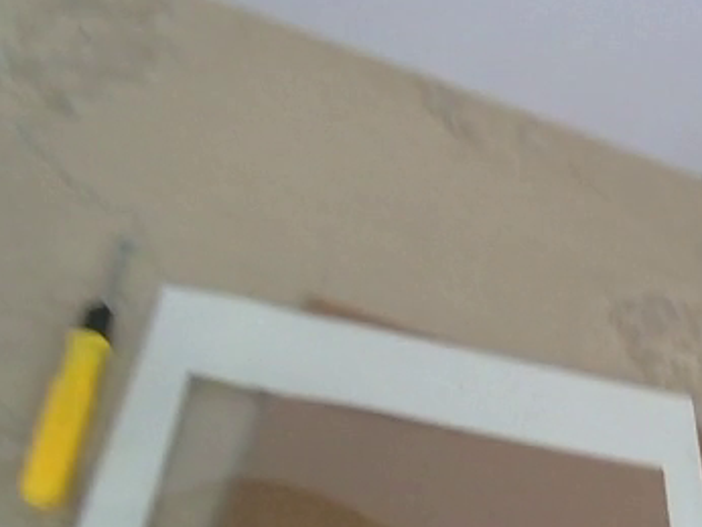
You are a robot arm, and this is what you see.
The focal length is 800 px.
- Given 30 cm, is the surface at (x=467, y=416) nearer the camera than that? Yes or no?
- no
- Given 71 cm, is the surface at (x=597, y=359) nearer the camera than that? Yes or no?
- yes
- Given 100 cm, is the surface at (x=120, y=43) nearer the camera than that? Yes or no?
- yes
